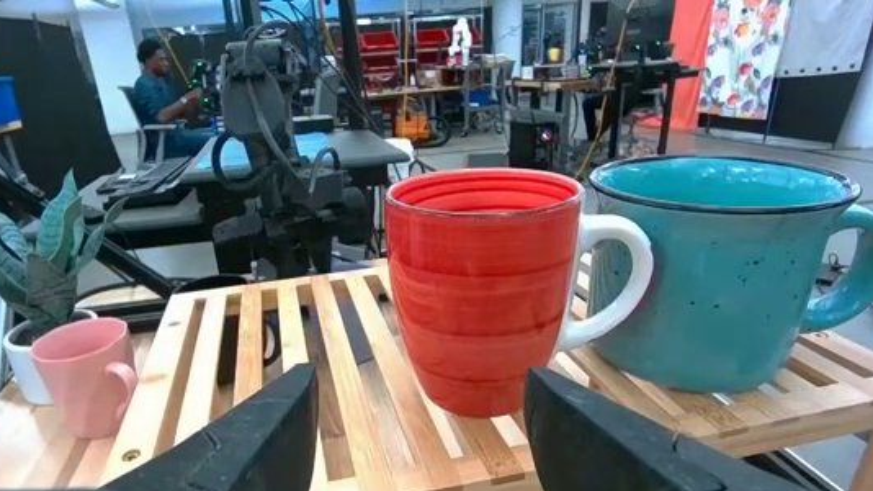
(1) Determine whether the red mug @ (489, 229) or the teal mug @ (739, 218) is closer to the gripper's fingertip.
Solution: The red mug.
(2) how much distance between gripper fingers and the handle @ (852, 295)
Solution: 0.292 metres.
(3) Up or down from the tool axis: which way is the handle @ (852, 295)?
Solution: Down.
